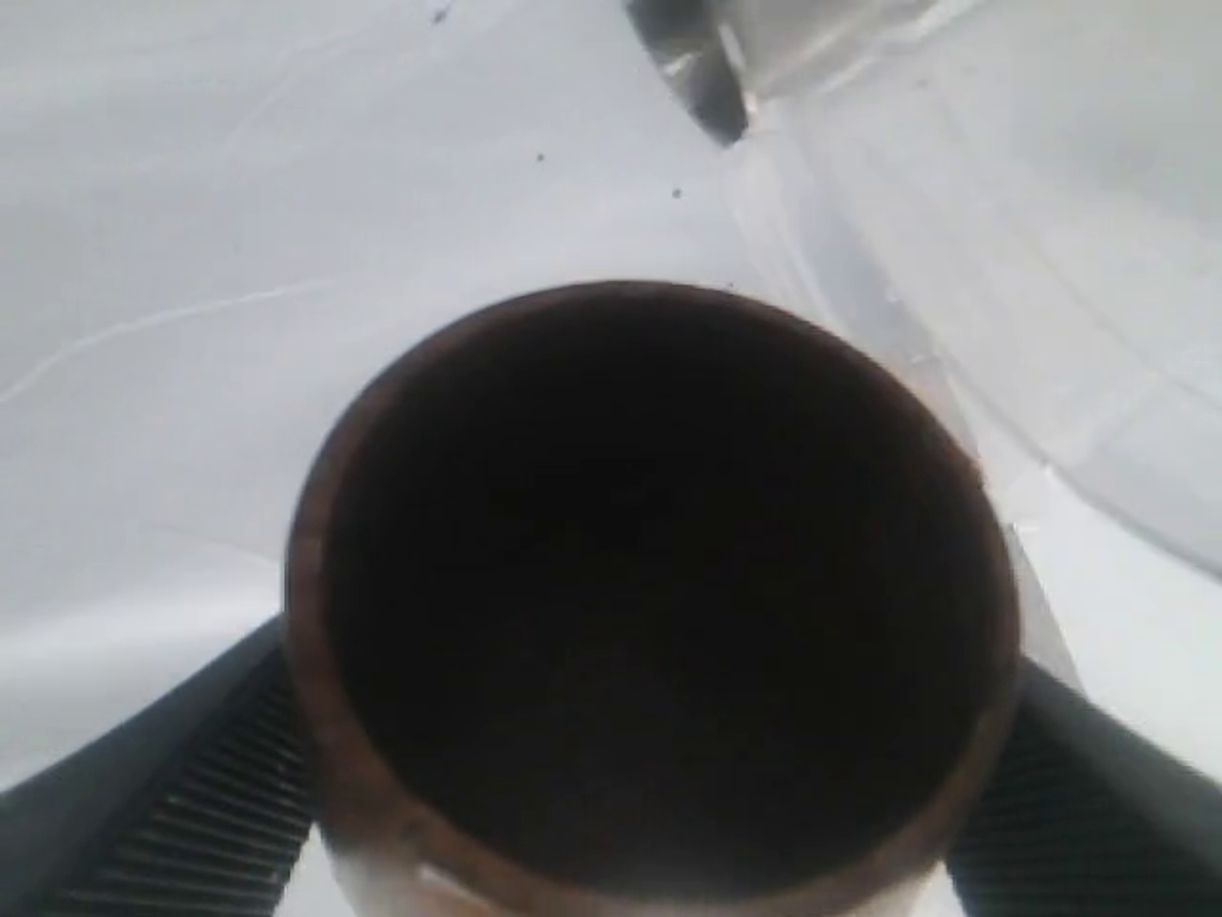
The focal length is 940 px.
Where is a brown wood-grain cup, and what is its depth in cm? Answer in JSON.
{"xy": [650, 612], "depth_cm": 14.4}
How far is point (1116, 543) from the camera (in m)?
0.54
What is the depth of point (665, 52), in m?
0.28
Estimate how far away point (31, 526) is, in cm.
57.8
